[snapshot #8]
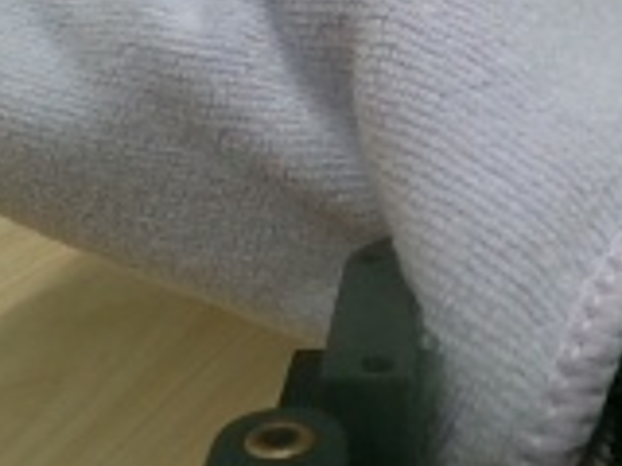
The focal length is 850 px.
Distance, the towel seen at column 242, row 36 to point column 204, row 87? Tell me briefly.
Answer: About 0.8 centimeters.
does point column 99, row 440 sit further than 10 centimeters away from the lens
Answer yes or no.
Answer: Yes.
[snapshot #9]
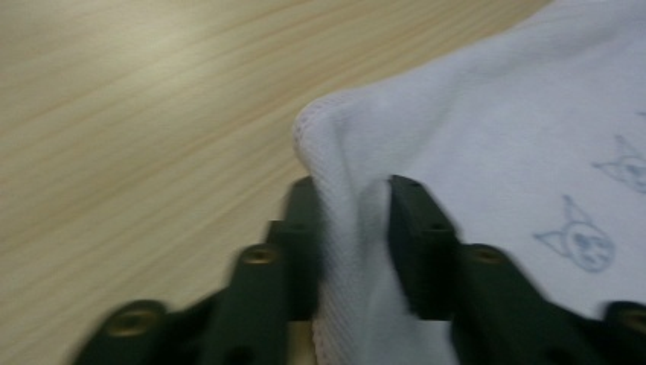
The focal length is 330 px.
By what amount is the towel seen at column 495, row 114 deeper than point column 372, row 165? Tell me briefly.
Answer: 4.3 centimeters.
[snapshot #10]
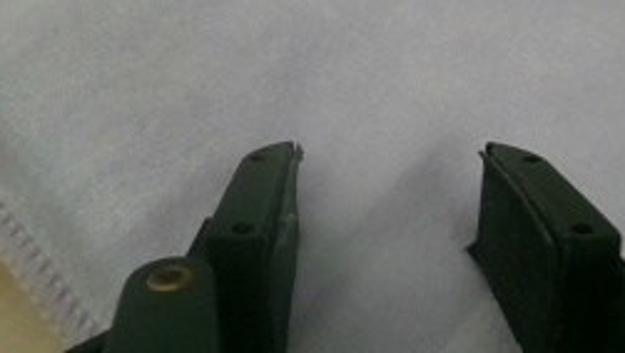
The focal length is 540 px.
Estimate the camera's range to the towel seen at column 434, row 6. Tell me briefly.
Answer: Depth: 16.2 centimeters.
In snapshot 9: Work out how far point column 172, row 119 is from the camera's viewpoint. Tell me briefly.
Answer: Point column 172, row 119 sits about 13.2 centimeters away.
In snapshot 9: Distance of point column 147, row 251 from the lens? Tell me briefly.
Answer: Close to 10.5 centimeters.
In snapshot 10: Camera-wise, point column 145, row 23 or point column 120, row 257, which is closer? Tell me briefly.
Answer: The nearer one is point column 120, row 257.
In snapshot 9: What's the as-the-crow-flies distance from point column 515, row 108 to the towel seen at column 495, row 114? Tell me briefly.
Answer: Straight line: 1.4 centimeters.
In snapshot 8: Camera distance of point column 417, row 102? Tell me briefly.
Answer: Roughly 9.2 centimeters from the viewpoint.
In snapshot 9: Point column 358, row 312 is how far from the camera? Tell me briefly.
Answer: About 8.8 centimeters from the camera.
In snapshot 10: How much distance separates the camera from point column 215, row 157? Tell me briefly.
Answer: Maybe 12.4 centimeters.
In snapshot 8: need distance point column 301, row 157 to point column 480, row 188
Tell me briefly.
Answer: That's roughly 2.3 centimeters.
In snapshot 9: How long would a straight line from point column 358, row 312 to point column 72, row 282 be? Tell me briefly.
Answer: It's about 8.5 centimeters.
